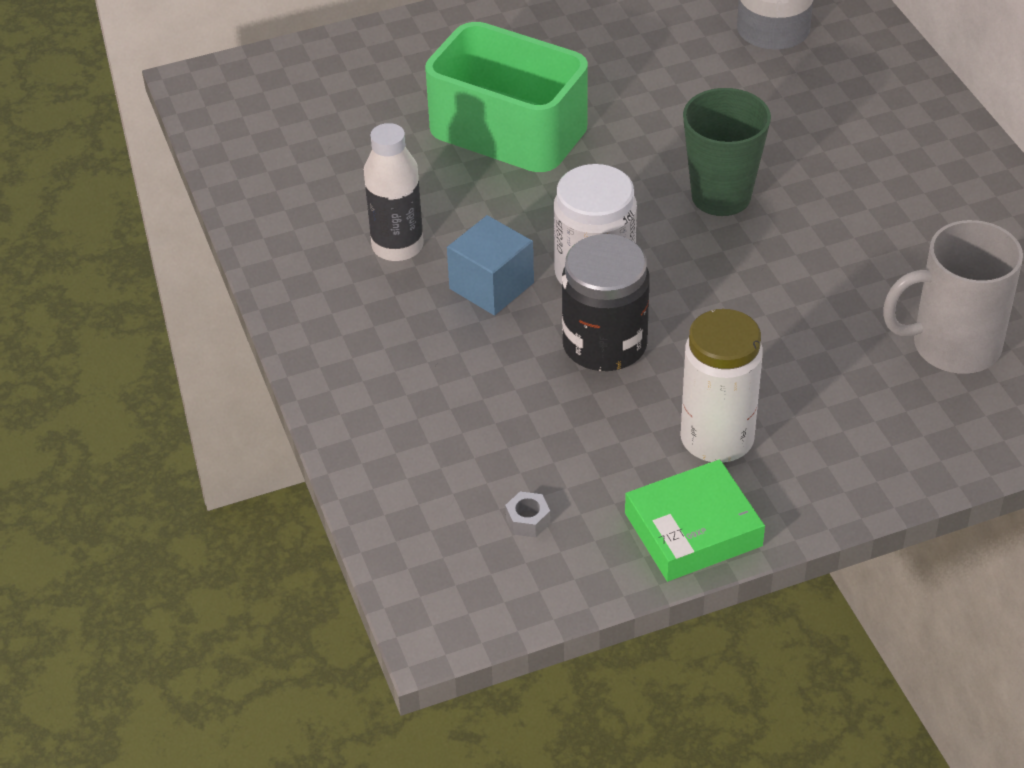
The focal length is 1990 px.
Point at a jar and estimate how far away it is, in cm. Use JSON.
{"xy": [605, 302], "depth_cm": 167.3}
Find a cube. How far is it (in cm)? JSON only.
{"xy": [490, 264], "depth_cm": 175.4}
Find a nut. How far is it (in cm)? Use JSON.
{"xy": [526, 505], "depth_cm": 162.7}
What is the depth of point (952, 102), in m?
1.975
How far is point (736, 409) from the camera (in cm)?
160.9
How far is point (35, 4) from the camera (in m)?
3.692
